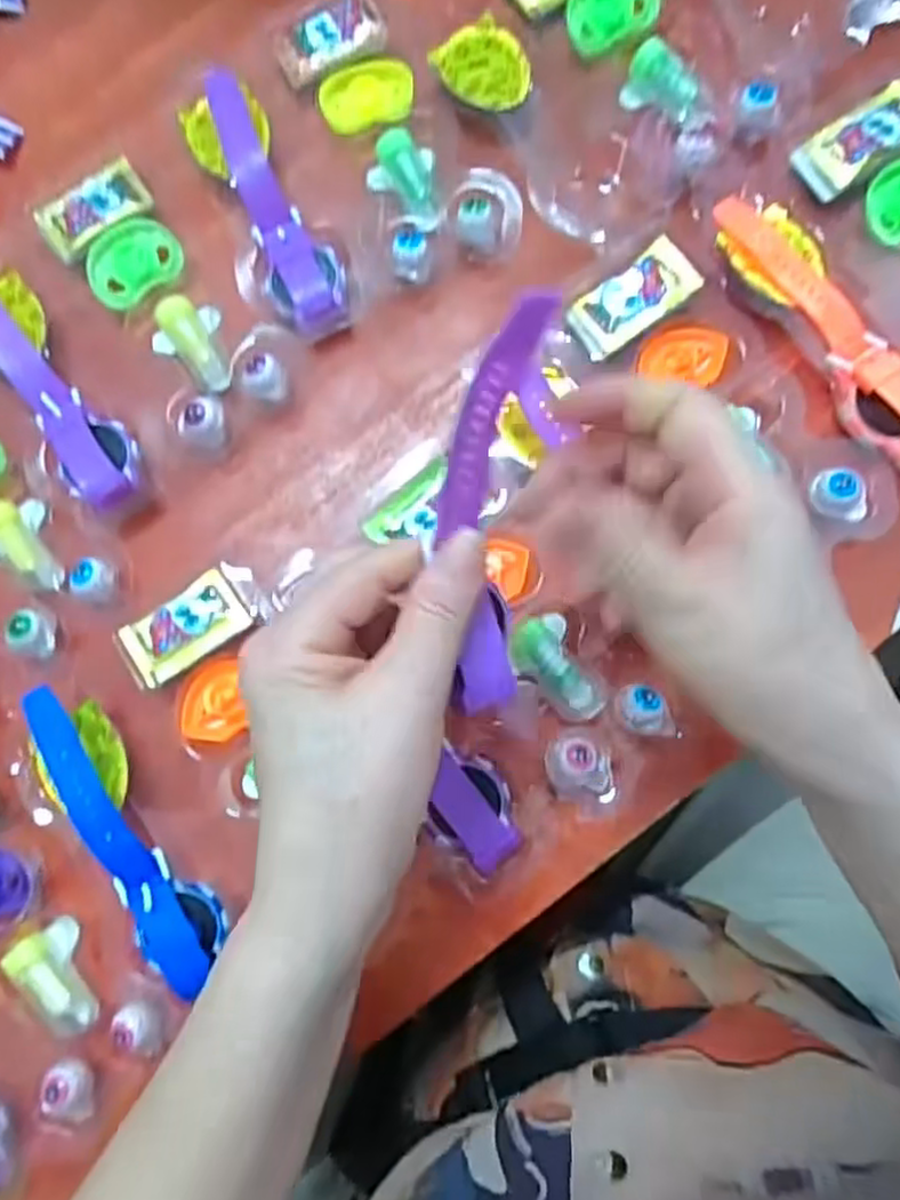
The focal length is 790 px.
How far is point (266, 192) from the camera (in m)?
0.373
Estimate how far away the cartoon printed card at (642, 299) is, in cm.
37.1
